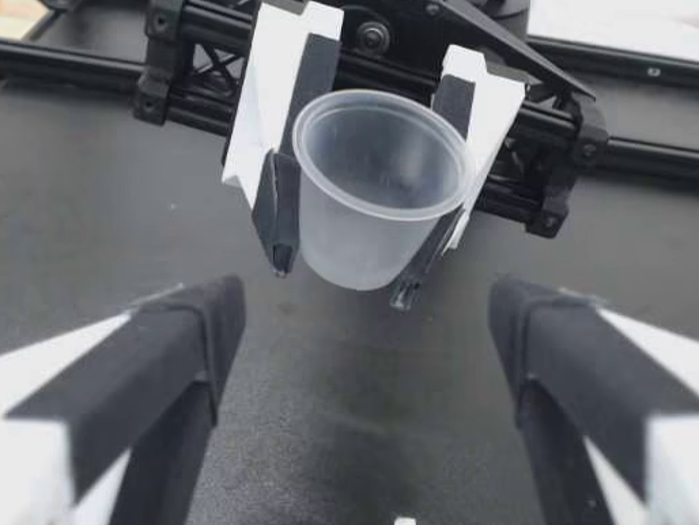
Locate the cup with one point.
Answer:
[378, 187]

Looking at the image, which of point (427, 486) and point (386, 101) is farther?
point (427, 486)

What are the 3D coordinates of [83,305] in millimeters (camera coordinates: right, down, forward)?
(-139, 22, 452)

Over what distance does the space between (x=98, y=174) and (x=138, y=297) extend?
130 mm

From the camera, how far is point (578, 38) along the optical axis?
83.1 centimetres

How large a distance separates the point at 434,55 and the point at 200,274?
0.811ft

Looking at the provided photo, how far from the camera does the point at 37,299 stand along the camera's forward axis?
0.451 meters

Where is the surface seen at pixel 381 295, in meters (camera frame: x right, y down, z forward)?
(0.018, 0.019, 0.490)

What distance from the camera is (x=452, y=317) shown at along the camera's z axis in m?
0.483

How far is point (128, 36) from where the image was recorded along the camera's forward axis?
0.730 metres

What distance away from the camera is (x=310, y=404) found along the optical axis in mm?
415

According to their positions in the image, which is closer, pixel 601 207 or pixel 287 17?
pixel 287 17

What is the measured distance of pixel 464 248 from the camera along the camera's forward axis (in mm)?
542

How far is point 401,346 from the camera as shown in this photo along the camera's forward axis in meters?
0.458

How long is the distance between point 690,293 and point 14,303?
394 mm

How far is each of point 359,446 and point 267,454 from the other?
0.043m

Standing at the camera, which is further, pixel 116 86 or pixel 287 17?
pixel 116 86

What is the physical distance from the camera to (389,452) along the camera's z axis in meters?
0.397
